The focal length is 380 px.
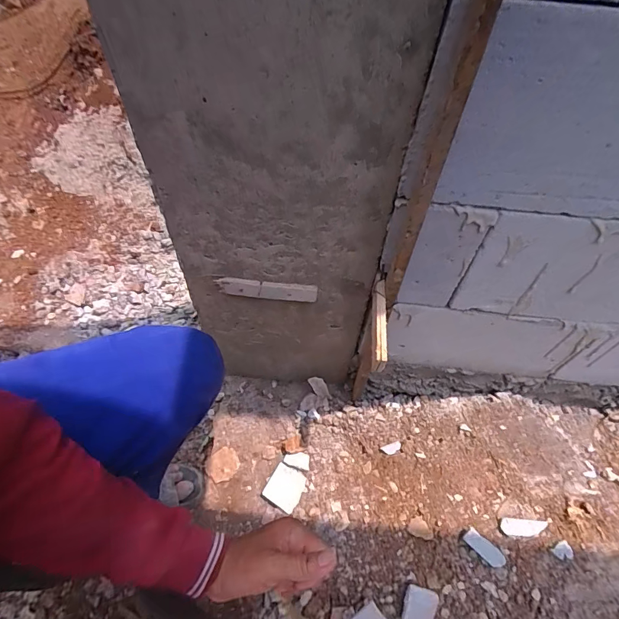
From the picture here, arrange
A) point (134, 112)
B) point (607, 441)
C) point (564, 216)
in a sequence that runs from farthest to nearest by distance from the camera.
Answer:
point (607, 441) → point (564, 216) → point (134, 112)

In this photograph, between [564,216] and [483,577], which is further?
[483,577]

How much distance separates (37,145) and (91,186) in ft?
0.738

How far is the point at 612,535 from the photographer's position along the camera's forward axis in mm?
644

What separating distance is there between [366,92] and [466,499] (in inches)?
27.22

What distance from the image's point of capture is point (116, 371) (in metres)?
0.401

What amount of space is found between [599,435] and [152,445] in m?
0.859

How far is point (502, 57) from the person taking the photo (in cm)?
32.6

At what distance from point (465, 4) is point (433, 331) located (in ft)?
1.590

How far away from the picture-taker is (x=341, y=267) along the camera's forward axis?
1.884 feet

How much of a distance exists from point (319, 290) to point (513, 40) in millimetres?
392

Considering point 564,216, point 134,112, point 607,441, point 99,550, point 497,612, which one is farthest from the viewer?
point 607,441

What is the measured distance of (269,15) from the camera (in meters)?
0.319

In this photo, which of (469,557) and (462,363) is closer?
(469,557)

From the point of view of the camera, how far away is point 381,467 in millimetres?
784

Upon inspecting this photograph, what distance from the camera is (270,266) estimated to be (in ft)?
1.923

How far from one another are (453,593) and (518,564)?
11.8 centimetres

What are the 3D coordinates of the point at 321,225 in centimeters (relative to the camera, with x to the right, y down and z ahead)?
(1.5, -11.2, 50.7)

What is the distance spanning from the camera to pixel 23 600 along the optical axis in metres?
0.692

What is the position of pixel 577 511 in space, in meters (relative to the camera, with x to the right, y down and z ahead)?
(0.469, 0.352, 0.667)

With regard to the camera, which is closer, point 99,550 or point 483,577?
point 99,550

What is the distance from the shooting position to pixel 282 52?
340 mm

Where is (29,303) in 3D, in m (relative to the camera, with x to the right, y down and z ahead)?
(-0.755, -0.015, 1.031)
